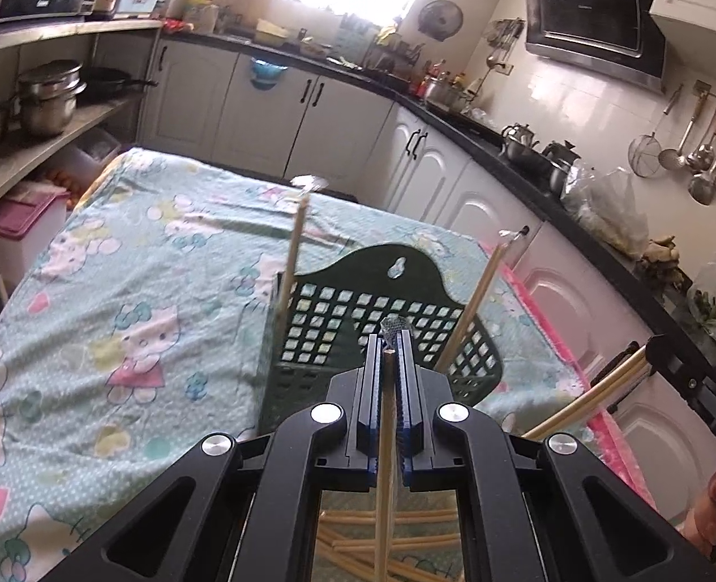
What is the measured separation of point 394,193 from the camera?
1.47m

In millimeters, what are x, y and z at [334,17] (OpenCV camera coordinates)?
(-179, -1657, 1648)

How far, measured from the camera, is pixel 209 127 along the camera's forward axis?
148.5 centimetres

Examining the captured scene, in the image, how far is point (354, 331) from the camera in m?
0.26

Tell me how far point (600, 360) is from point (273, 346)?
61.8 cm

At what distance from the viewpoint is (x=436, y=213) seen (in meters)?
1.15

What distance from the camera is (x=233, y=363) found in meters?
0.30

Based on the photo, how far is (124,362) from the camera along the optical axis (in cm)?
25.1

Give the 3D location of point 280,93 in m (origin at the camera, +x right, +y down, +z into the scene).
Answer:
(-0.387, -0.932, 1.447)

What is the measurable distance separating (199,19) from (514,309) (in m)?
2.00

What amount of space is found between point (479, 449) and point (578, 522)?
1.06 inches

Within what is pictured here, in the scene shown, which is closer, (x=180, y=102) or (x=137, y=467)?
(x=137, y=467)

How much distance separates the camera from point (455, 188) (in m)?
1.06

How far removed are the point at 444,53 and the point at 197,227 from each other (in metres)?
2.19

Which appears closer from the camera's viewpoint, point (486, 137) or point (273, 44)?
point (486, 137)

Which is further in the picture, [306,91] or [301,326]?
[306,91]

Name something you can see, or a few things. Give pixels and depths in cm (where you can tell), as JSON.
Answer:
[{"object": "single chopstick", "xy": [384, 475]}, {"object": "cartoon-print tablecloth", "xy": [118, 321], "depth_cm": 27.6}, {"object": "dark green basket", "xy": [360, 311], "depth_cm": 27.8}]

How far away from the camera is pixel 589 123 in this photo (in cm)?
109.2
